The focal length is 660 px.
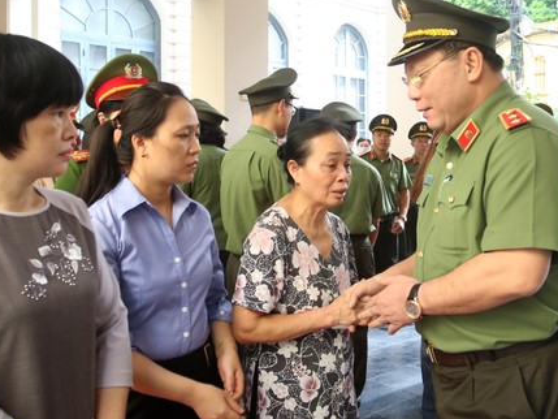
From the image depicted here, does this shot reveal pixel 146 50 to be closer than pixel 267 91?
No

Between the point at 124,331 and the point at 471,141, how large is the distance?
0.95m

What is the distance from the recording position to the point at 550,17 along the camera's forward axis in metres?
25.3

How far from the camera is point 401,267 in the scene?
2.03 meters

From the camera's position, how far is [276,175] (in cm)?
367

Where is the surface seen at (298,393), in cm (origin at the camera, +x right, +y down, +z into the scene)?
(6, 52, 184)

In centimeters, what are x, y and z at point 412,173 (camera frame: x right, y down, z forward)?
(164, -44, 796)

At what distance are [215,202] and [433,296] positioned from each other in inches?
115

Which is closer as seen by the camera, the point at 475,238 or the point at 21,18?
the point at 475,238

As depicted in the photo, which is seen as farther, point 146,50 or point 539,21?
point 539,21

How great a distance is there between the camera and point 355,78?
14.6m

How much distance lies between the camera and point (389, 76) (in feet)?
28.1

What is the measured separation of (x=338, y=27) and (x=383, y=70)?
1472 mm

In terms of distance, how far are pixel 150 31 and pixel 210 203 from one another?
24.0 feet

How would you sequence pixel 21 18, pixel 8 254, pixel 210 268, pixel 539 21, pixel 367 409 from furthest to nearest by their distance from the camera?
pixel 539 21 > pixel 21 18 > pixel 367 409 > pixel 210 268 > pixel 8 254

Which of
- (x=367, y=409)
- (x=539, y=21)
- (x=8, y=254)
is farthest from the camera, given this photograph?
(x=539, y=21)

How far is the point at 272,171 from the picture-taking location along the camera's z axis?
366 cm

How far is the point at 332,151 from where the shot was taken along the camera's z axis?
6.79ft

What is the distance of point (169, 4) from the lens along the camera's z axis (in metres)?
10.8

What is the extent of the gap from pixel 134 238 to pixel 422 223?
0.77 metres

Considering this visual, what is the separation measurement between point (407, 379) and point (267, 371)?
112 inches

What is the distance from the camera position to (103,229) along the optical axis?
1683 millimetres

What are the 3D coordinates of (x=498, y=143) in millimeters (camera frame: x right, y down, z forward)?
(533, -160, 1561)
